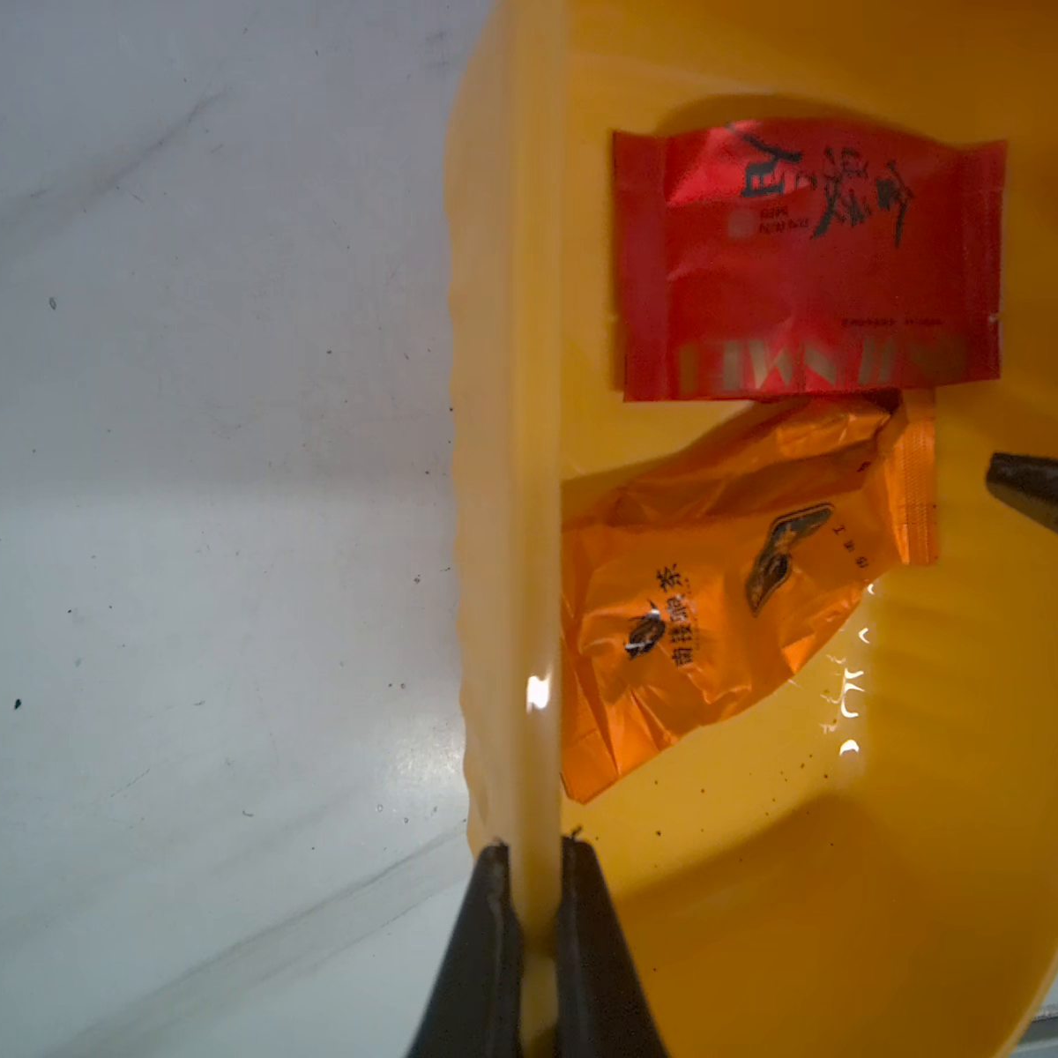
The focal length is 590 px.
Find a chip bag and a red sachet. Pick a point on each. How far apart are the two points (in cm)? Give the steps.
Chip bag: at (727, 556), depth ≈ 17.7 cm
Red sachet: at (809, 240), depth ≈ 16.9 cm
Gap in the image plane ≈ 8.7 cm
Depth gap = 17.7 − 16.9 = 0.8 cm
Distance = √(gap in the image plane² + depth gap²) = √(8.7² + 0.8²) = 8.7 cm
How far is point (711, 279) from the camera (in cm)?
16.9
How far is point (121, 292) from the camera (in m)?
0.18
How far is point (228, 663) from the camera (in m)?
0.20
